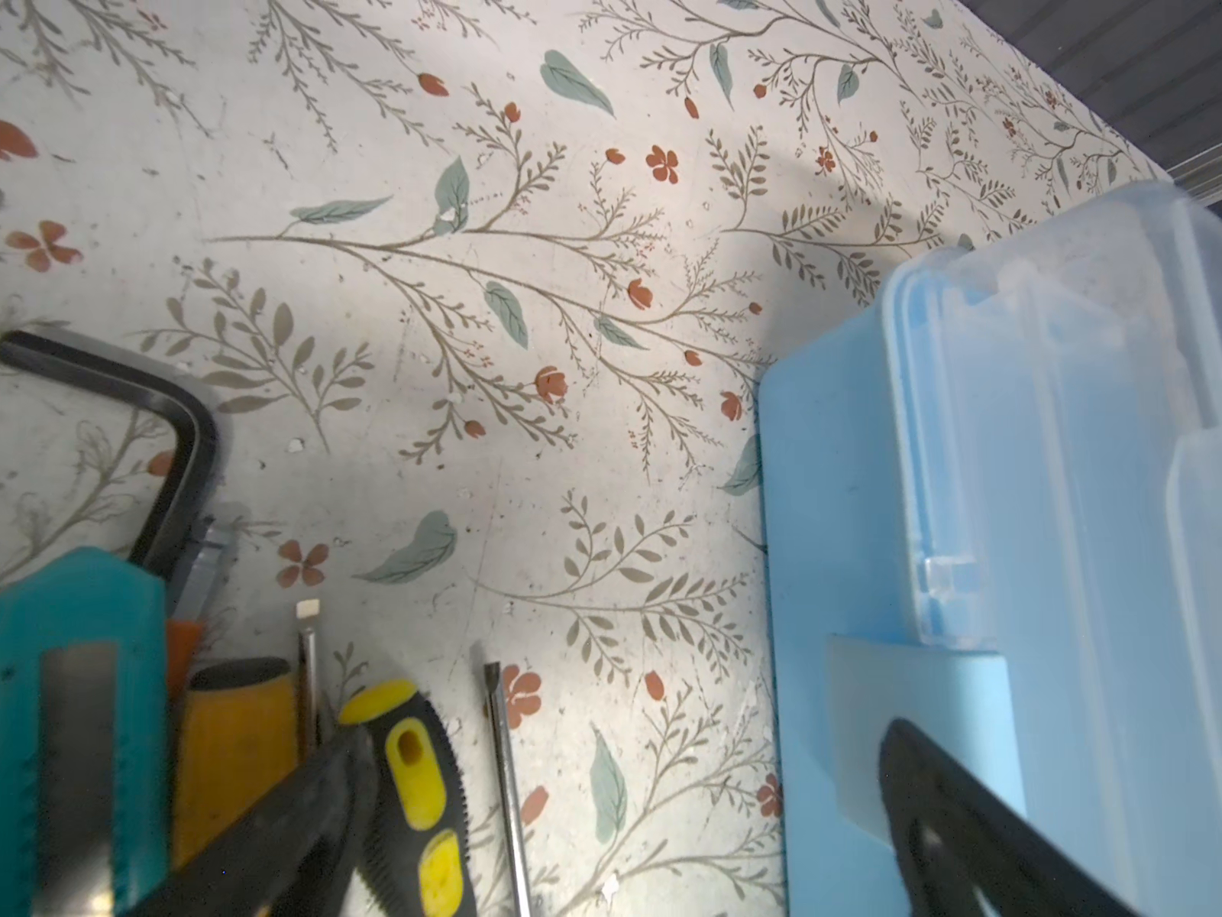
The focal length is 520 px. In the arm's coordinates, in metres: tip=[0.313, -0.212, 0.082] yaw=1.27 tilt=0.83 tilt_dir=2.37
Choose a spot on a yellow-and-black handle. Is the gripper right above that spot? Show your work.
Yellow-and-black handle: pixel (412, 867)
Where the gripper would land: (516, 698)
Offset right in the image ≈ -0.027 m
Offset up in the image ≈ -0.030 m
Image right, in the arm's axes = (cos(yaw), sin(yaw)) = (cos(1.27), sin(1.27)) = (0.296, 0.955)
Image up, in the arm's axes = (-sin(yaw), cos(yaw)) = (-0.955, 0.296)
Move = offset right × image right + offset up × image up = -0.027 × (0.296, 0.955) + (-0.030) × (-0.955, 0.296) = (0.021, -0.035) m
Goal = tip + move = (0.313, -0.212) + (0.021, -0.035) = (0.334, -0.247) m
Distance to move = √(0.021² + (-0.035)²) = 0.041 m
Lined up (within 0.02 m)? 0.041 ≥ 0.02, so no
